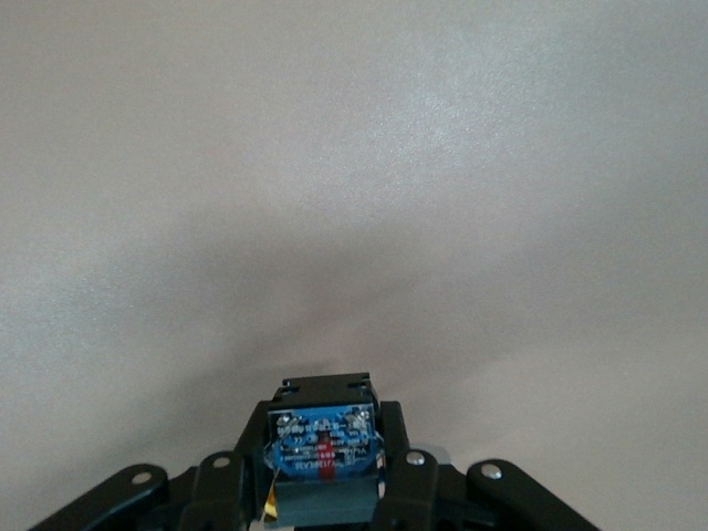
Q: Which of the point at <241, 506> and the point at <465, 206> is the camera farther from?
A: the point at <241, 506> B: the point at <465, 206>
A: B
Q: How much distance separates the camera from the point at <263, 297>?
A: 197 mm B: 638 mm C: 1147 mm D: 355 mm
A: A
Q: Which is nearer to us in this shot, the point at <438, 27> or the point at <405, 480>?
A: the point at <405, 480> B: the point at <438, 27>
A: A
